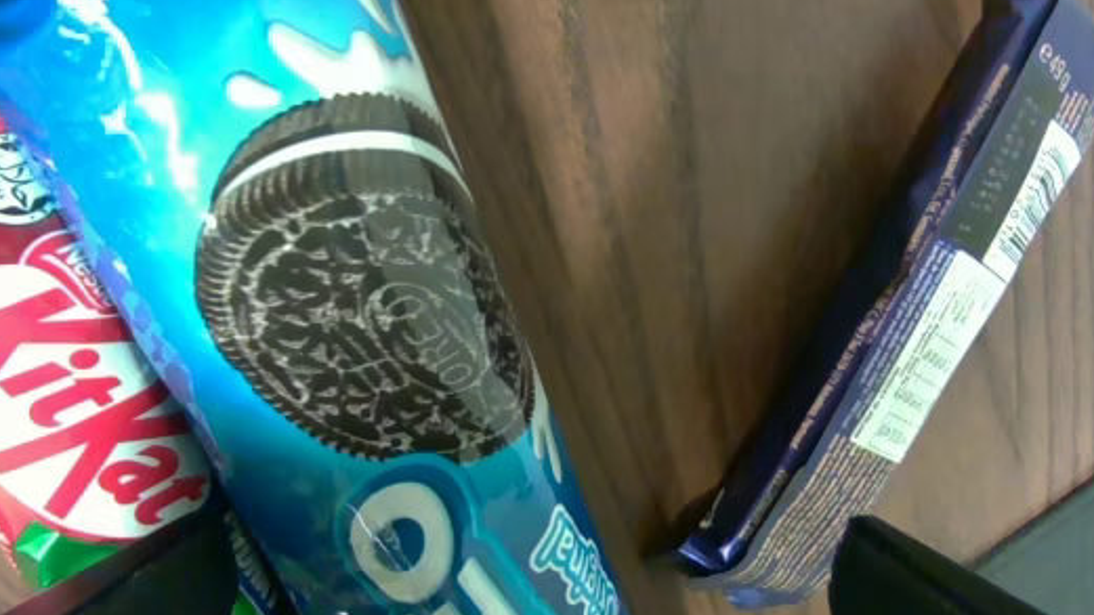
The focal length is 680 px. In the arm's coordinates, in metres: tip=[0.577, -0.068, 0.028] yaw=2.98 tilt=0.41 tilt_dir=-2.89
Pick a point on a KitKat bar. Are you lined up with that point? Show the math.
KitKat bar: pixel (24, 383)
Going straight down, the gripper lands at: (520, 552)
Offset right in the image: about -0.057 m
Offset up in the image: about 0.028 m
Image right, in the arm's axes = (cos(yaw), sin(yaw)) = (cos(2.98), sin(2.98)) = (-0.987, 0.161)
Image up, in the arm's axes = (-sin(yaw), cos(yaw)) = (-0.161, -0.987)
Move = offset right * image right + offset up * image up = -0.057 * (-0.987, 0.161) + 0.028 * (-0.161, -0.987) = (0.052, -0.037) m
New position = tip + move = (0.577, -0.068) + (0.052, -0.037) = (0.629, -0.105) m
Length of the move = sqrt(0.052^2 + (-0.037)^2) = 0.064 m
Lined up (within 0.02 m)? 0.064 >= 0.02, so no
